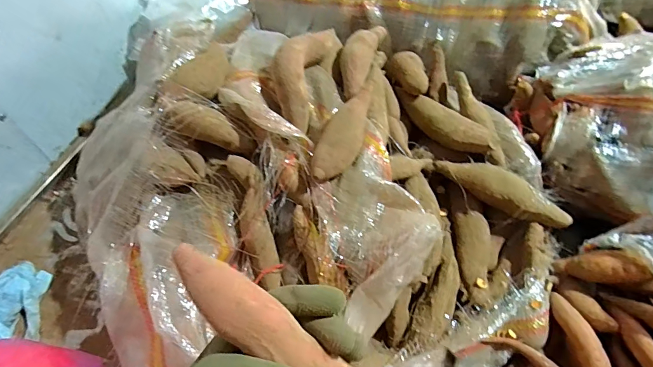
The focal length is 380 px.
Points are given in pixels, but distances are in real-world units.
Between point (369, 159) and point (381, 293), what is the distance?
0.169m

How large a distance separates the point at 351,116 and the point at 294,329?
0.292m

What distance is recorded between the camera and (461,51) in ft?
2.216

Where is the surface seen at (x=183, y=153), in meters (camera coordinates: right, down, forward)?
(-0.187, -0.039, 0.493)

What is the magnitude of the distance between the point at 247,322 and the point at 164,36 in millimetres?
471

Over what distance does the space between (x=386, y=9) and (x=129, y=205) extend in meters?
0.535

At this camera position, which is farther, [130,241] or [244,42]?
[244,42]

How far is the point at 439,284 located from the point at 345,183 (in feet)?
0.620

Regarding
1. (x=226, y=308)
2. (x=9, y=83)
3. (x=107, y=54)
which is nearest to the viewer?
(x=226, y=308)

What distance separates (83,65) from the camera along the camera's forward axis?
65.5 centimetres

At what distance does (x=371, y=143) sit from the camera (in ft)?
1.651

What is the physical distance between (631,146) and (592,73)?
0.130 meters

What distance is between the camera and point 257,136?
0.516 meters

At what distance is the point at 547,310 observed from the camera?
19.19 inches

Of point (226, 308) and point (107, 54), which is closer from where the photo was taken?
point (226, 308)

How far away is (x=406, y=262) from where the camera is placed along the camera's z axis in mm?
446

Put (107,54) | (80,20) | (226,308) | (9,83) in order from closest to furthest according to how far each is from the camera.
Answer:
(226,308), (9,83), (80,20), (107,54)

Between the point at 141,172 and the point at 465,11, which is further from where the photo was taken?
the point at 465,11

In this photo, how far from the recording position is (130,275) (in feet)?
1.520

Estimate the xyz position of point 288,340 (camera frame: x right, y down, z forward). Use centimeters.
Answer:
(-2.6, 10.7, 25.8)

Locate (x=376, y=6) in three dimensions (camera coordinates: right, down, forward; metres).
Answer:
(0.091, -0.319, 0.678)

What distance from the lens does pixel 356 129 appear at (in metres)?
0.478

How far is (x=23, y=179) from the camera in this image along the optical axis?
610mm
